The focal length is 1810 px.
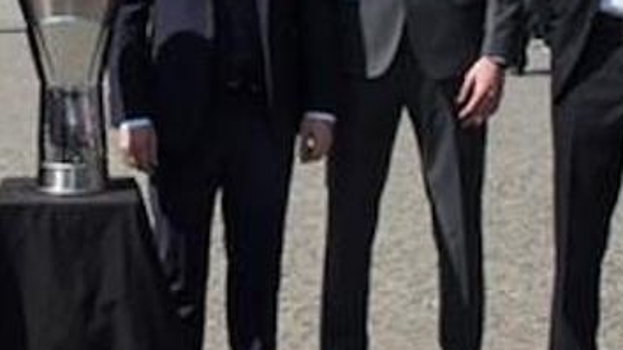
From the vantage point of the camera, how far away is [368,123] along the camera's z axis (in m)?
7.45

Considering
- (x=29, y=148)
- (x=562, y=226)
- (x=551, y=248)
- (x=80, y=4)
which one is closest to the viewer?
(x=80, y=4)

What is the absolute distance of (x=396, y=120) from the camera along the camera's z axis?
7.51 metres

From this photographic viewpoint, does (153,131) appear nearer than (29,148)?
Yes

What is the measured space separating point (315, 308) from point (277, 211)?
2752 millimetres

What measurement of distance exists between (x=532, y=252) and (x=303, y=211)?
2177 millimetres

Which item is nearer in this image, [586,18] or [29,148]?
[586,18]

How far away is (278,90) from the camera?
7094 mm

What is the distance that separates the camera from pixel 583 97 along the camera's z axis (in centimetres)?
734

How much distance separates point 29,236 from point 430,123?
188cm

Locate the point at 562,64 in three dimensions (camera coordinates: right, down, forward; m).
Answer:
(1.00, -0.45, 7.37)

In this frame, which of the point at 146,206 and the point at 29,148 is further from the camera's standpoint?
the point at 29,148

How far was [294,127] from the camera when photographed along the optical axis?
23.7 ft

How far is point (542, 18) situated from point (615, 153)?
62 cm

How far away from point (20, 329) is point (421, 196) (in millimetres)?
7856

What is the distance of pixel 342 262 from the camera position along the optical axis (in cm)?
761

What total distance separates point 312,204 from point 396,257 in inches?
91.2

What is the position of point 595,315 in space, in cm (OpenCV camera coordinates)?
(115, 57, 752)

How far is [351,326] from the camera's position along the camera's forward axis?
25.0 ft

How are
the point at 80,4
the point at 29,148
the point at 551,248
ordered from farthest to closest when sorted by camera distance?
the point at 29,148 → the point at 551,248 → the point at 80,4

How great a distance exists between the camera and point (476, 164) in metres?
7.51

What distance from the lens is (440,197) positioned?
24.6 ft

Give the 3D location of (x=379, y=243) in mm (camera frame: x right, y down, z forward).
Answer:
(436, 444, 11889)
